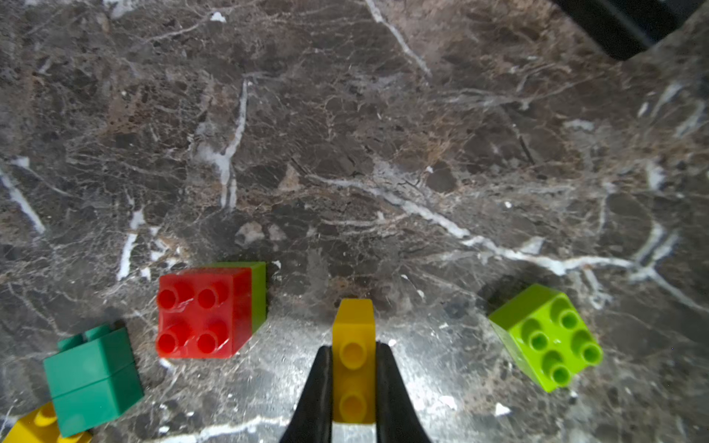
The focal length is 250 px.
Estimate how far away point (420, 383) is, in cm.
13.4
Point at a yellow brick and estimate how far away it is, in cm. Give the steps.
Pixel: (353, 329)
Endpoints: (333, 362), (375, 361)
Apparent size = sqrt((375 - 333)^2 + (362 - 361)^2) = 42 px
Actual size: about 1.4 cm
Depth = focal length * actual size / apparent size = 250 * 1.4 / 42 = 8.3 cm
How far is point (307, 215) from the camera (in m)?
0.141
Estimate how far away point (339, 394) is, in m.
0.069
